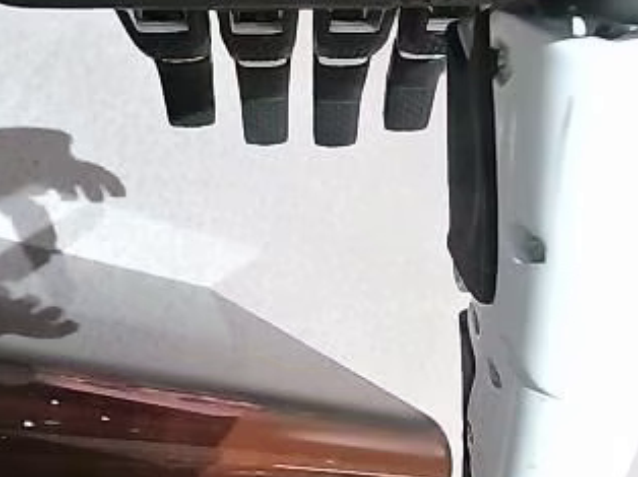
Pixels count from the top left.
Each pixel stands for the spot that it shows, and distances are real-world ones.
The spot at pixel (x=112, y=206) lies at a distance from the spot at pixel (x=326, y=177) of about 0.260 m.
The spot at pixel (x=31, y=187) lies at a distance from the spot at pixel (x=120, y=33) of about 0.178 m.
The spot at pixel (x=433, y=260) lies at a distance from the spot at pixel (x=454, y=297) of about 0.061 m.
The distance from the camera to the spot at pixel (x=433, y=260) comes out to 0.880 m.
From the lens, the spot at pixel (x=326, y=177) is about 0.783 m away.
